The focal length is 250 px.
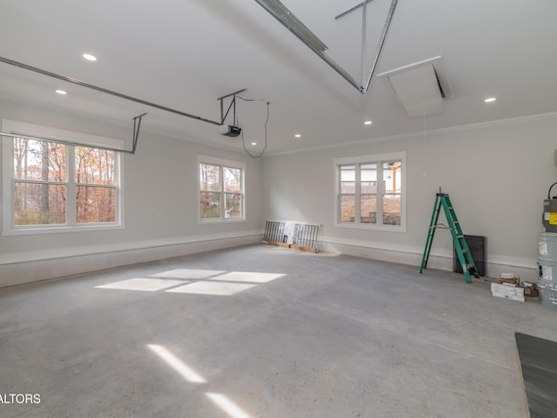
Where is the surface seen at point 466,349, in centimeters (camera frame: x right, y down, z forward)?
(175, 132, 247)

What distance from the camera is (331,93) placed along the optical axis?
364 centimetres

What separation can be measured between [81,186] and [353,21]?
523 cm

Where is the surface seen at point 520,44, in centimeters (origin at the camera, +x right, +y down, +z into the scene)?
(232, -159, 257)

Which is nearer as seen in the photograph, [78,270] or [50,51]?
[50,51]

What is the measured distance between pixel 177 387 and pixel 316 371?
1.09 m

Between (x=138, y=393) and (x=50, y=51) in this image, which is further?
(x=50, y=51)

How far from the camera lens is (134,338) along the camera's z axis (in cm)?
246

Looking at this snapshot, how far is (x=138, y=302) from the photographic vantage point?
330 centimetres

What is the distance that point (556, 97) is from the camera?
152 inches

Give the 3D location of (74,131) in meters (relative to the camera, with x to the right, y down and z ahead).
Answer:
(-3.75, -1.42, 4.44)

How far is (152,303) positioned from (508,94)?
5.72 meters

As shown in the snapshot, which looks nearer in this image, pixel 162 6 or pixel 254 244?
pixel 162 6

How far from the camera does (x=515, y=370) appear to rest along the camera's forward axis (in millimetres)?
2180

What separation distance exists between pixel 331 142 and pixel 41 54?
18.6ft

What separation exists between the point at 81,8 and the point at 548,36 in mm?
4119

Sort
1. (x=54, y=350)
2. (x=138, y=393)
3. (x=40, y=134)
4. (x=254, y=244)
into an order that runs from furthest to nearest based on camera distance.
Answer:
1. (x=254, y=244)
2. (x=40, y=134)
3. (x=54, y=350)
4. (x=138, y=393)

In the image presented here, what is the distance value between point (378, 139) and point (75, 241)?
678 centimetres

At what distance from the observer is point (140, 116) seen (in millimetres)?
4693

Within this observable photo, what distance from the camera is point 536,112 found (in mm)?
4463

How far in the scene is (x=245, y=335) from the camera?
8.50 ft

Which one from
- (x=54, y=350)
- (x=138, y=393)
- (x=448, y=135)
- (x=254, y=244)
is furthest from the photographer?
(x=254, y=244)

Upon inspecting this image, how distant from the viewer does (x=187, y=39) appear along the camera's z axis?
2.41 metres
